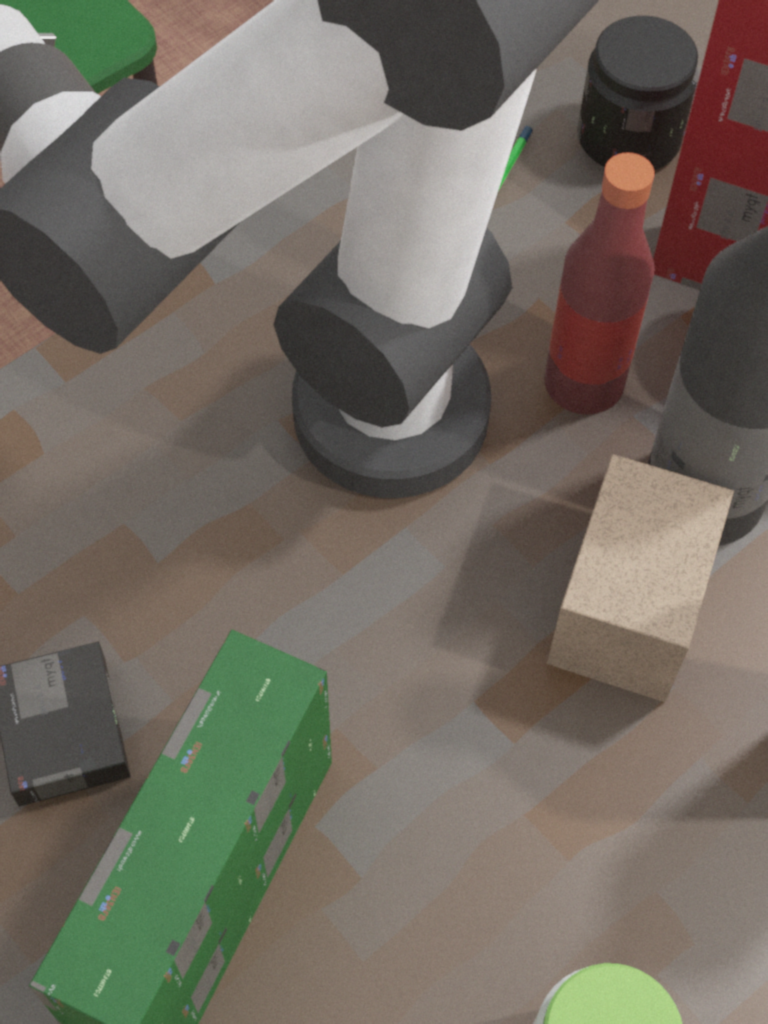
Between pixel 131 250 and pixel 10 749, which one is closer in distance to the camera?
pixel 131 250

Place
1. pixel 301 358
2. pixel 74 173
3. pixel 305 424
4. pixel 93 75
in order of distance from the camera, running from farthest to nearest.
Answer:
1. pixel 93 75
2. pixel 305 424
3. pixel 301 358
4. pixel 74 173

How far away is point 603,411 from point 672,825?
31.4 cm

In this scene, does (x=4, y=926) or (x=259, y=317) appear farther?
(x=259, y=317)

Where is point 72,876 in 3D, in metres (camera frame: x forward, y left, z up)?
(0.996, 0.195, -0.229)

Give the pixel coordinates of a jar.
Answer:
[638,91]

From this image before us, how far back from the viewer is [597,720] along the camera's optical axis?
1.050 metres

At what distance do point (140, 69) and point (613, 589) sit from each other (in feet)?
3.630

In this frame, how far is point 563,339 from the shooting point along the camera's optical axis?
3.625 ft

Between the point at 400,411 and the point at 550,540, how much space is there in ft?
0.548

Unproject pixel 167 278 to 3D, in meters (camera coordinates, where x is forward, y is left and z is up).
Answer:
(0.906, 0.124, 0.133)

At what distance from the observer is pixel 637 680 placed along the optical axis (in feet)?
3.418

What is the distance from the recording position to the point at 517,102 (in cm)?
81.3

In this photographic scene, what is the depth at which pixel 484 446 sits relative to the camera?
1.151 metres

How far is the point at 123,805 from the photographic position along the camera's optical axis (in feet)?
3.341

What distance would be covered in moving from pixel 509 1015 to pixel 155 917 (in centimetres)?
25.0

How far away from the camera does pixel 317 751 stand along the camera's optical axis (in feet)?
3.180

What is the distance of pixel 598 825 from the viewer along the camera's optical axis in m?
1.015
